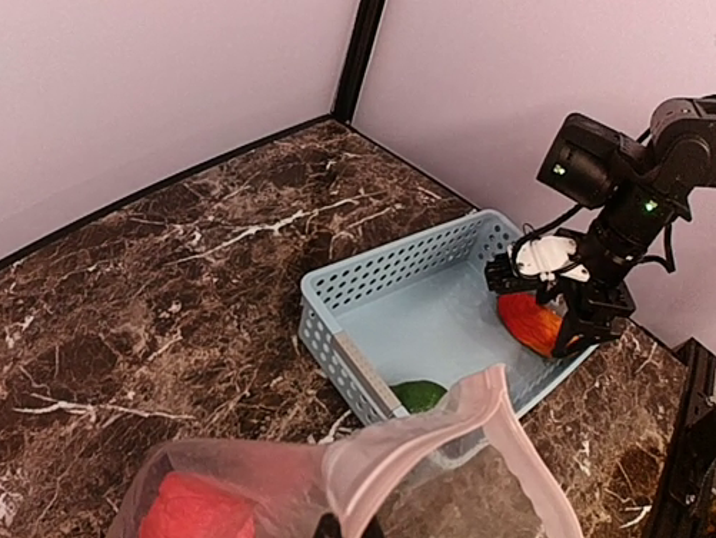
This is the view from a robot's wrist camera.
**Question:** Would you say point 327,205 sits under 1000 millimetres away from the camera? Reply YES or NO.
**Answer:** YES.

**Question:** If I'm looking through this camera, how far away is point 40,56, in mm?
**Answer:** The camera is 384 millimetres from point 40,56.

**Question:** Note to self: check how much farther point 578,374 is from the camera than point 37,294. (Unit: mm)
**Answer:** Roughly 109 millimetres.

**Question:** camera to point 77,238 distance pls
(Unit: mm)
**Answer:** Its depth is about 503 millimetres.

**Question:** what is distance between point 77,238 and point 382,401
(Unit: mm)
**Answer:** Close to 393 millimetres.

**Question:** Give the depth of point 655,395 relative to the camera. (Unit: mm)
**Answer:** Maybe 554 millimetres.

